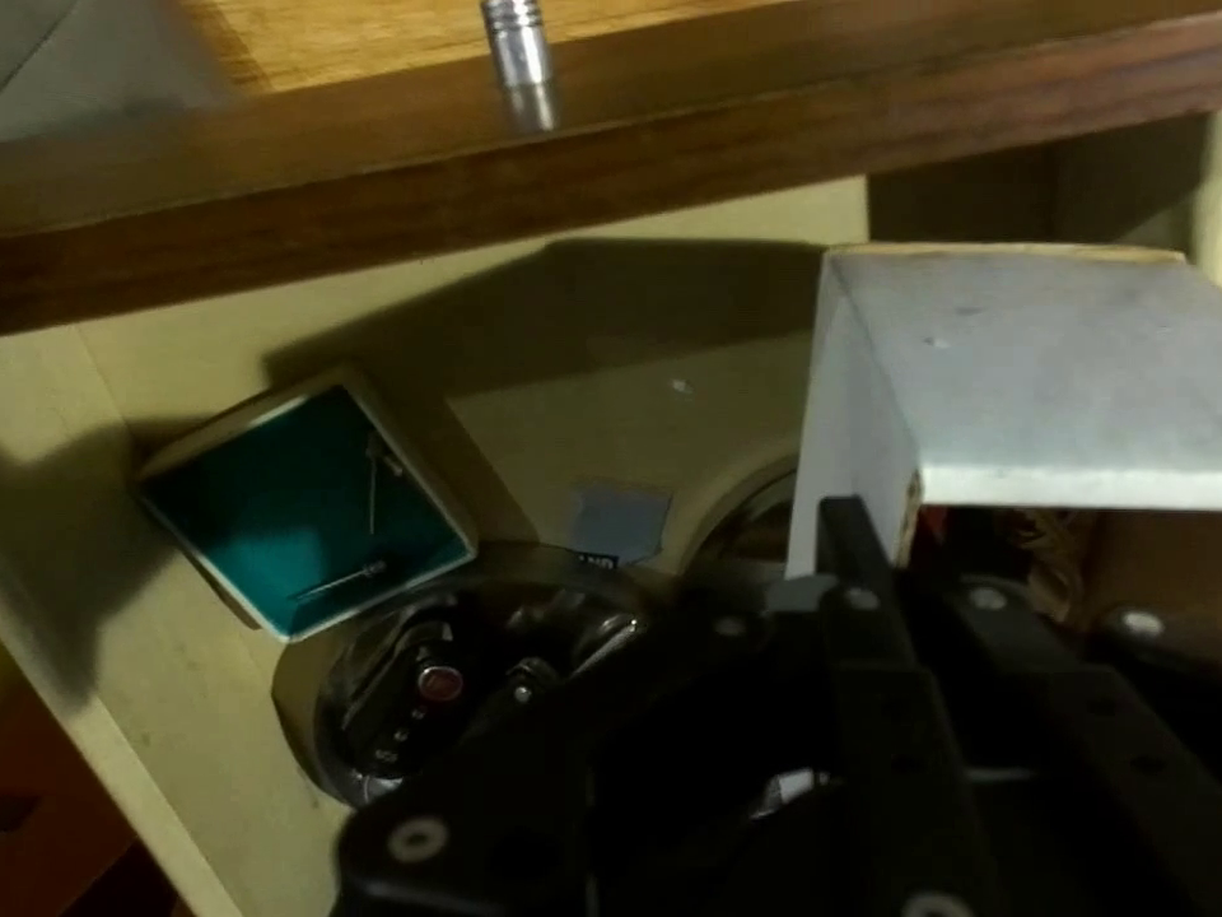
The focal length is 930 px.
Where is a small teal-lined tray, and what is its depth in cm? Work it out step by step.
Pixel: (280, 508)
Opposite edges: (242, 403), (364, 610)
Size in pixels = √((364 − 242)² + (610 − 403)²) = 240 px
Real size ≈ 7.5 cm
Distance from the camera = focal length × real size ÷ size in pixels = 930 × 7.5 ÷ 240 = 29.1 cm
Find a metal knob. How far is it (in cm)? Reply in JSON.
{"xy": [519, 51], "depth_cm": 18.4}
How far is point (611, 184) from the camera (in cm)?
14.5
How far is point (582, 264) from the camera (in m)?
0.265
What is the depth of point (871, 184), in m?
0.262
